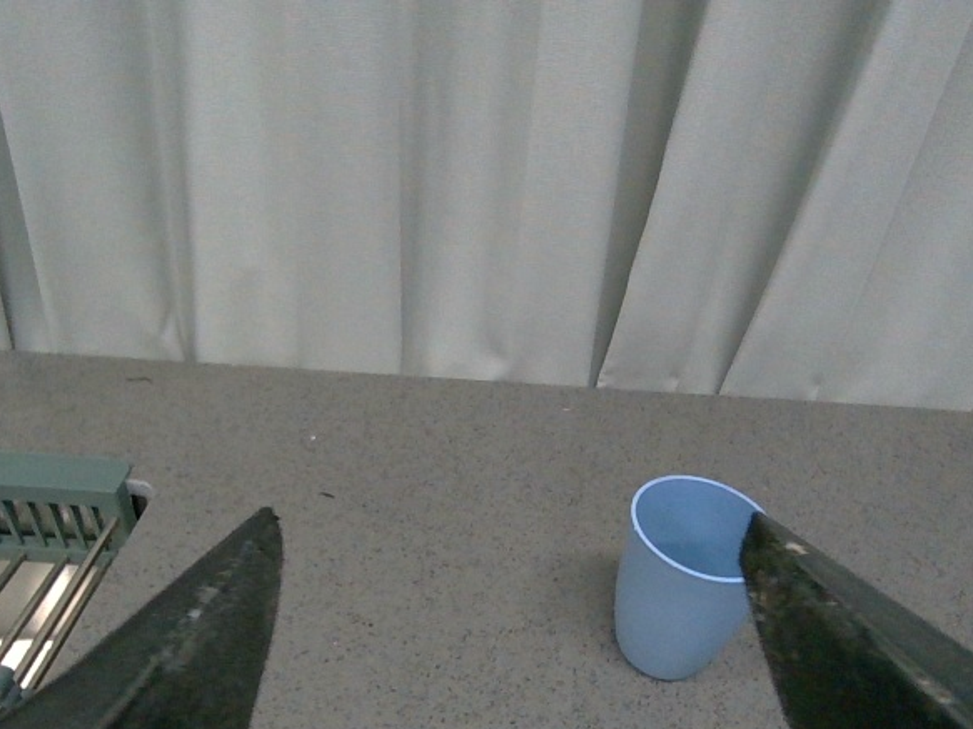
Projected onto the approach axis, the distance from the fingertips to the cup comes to 0.165 meters.
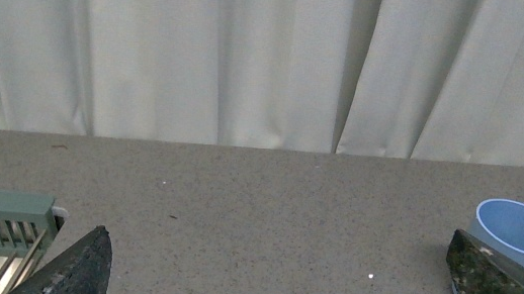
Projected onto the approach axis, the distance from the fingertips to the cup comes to 0.257 meters.
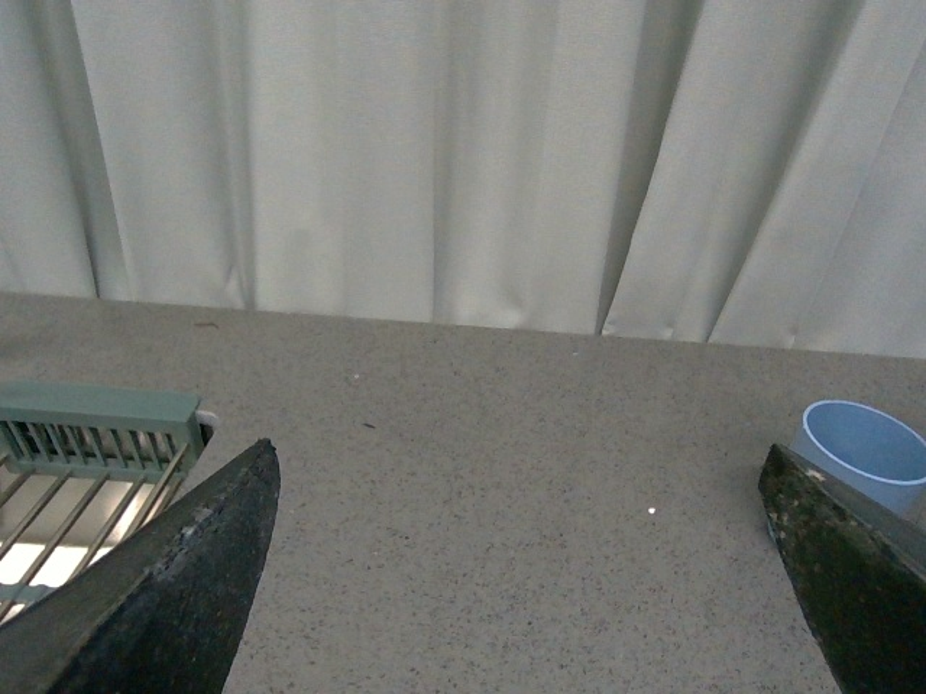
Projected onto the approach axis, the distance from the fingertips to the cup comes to 0.256 meters.
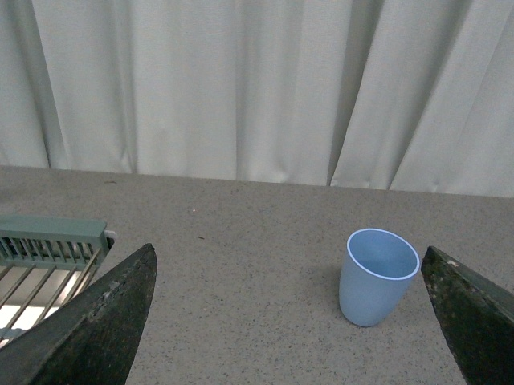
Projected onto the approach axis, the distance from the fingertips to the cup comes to 0.226 meters.
